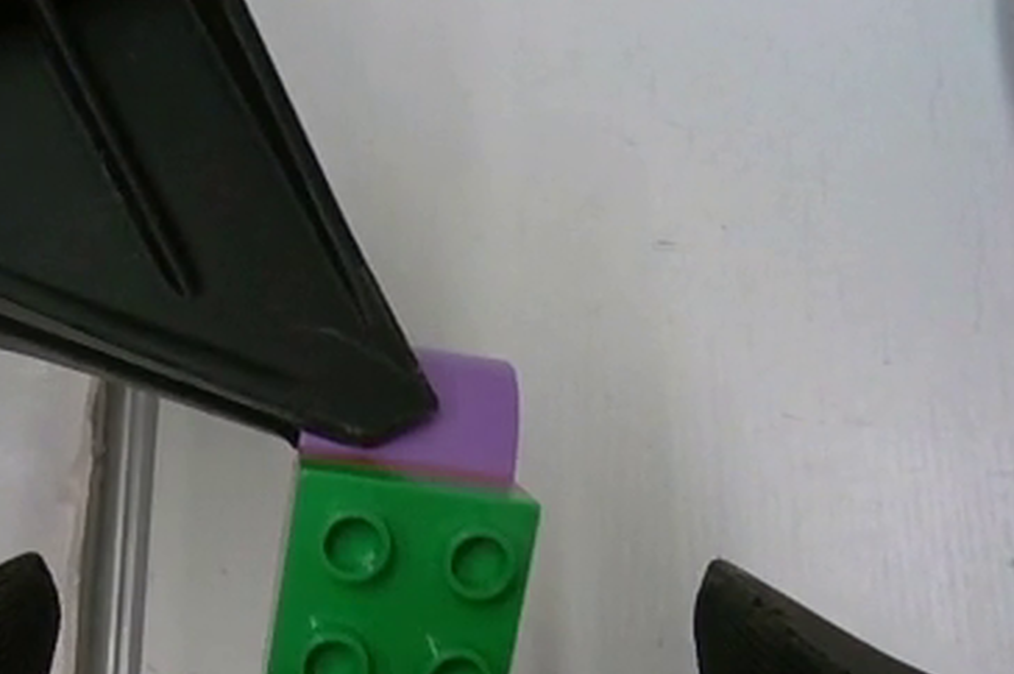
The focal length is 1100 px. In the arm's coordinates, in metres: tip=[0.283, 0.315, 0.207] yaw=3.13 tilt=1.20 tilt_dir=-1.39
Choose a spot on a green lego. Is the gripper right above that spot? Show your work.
Green lego: pixel (402, 566)
Where the gripper would land: (372, 585)
Error right in the image ≈ 0.009 m
Error up in the image ≈ 0.001 m
Image right, in the arm's axes = (cos(yaw), sin(yaw)) = (cos(3.13), sin(3.13)) = (-1.000, 0.012)
Image up, in the arm's axes = (-sin(yaw), cos(yaw)) = (-0.012, -1.000)
Move = error right · image right + error up · image up = 0.009 · (-1.000, 0.012) + 0.001 · (-0.012, -1.000) = (-0.009, -0.001) m
Goal = tip + move = (0.283, 0.315) + (-0.009, -0.001) = (0.274, 0.314) m
Distance to move = √((-0.009)² + (-0.001)²) = 0.009 m
Lined up (within 0.02 m)? 0.009 < 0.02, so yes
